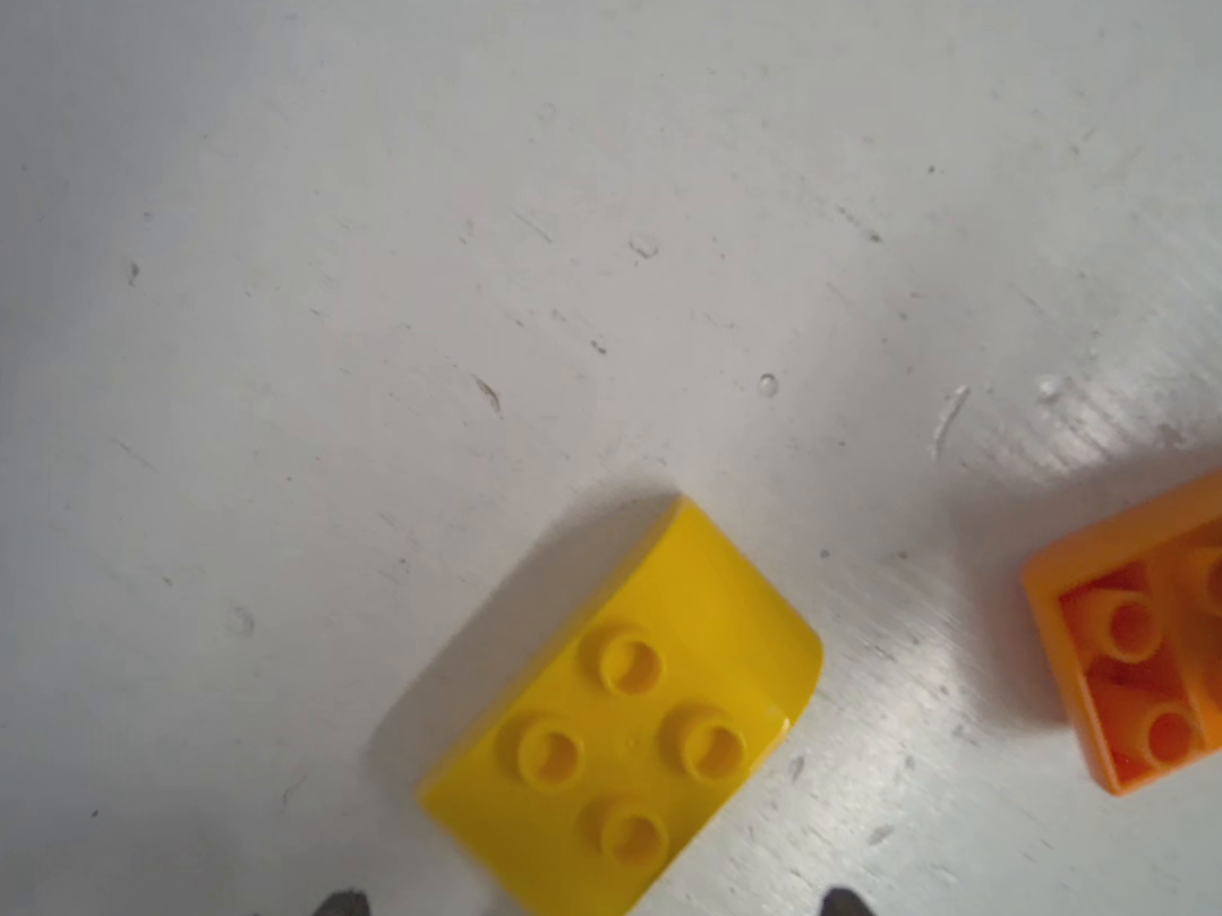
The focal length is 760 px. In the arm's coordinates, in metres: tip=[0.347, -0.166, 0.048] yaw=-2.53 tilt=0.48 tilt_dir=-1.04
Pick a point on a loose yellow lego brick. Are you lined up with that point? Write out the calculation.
Loose yellow lego brick: at (626, 727)
Going straight down, the gripper lands at: (542, 857)
Error right in the image ≈ 0.011 m
Error up in the image ≈ 0.016 m
Image right, in the arm's axes = (cos(yaw), sin(yaw)) = (cos(-2.53), sin(-2.53)) = (-0.819, -0.574)
Image up, in the arm's axes = (-sin(yaw), cos(yaw)) = (0.574, -0.819)
Move = error right × image right + error up × image up = 0.011 × (-0.819, -0.574) + 0.016 × (0.574, -0.819) = (0.000, -0.019) m
Target = tip + move = (0.347, -0.166) + (0.000, -0.019) = (0.347, -0.185) m
Length of the move = √(0.000² + (-0.019)²) = 0.019 m
Lined up (within 0.02 m)? 0.019 < 0.02, so yes
